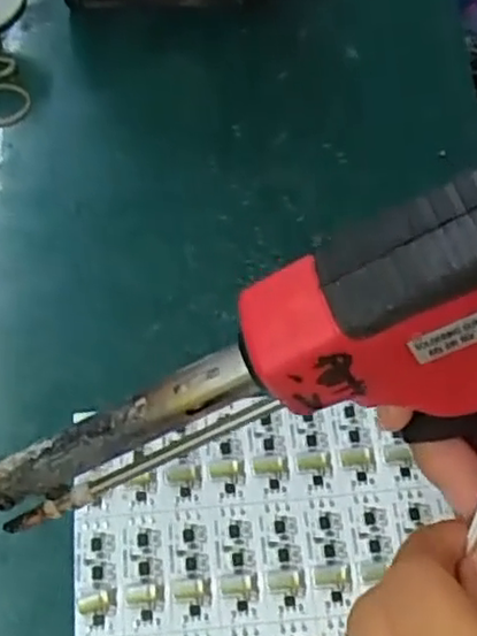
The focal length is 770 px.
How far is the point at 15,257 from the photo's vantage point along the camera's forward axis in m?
0.371

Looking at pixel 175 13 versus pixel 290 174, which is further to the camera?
pixel 175 13

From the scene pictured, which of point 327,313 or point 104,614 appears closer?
point 327,313

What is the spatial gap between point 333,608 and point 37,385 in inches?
6.15

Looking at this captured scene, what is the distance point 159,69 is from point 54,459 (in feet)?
1.003

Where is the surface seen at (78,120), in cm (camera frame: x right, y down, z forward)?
(-8.7, -10.7, 42.4)

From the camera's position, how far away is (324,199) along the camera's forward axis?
400mm

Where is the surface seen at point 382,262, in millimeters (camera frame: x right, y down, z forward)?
(31, -12, 169)

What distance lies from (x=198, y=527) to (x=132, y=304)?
11.2 centimetres

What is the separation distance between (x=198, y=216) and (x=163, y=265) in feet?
0.112

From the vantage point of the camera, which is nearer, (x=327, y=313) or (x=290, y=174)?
(x=327, y=313)

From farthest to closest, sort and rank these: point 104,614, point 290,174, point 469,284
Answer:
point 290,174
point 104,614
point 469,284

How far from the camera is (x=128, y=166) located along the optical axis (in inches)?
16.11

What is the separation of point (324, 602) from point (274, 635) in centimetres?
2.3

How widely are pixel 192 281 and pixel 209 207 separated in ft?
0.157

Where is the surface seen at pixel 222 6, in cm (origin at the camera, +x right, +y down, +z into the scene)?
(-1.0, -18.2, 46.5)

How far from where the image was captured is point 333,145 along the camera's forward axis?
1.370 ft

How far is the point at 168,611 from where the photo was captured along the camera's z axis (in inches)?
11.22

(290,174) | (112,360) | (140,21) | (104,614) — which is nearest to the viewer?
(104,614)

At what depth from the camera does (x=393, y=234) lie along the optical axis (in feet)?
0.561

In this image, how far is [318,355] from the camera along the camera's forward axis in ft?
0.558

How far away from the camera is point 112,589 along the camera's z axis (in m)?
0.288

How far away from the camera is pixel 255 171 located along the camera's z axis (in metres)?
0.410
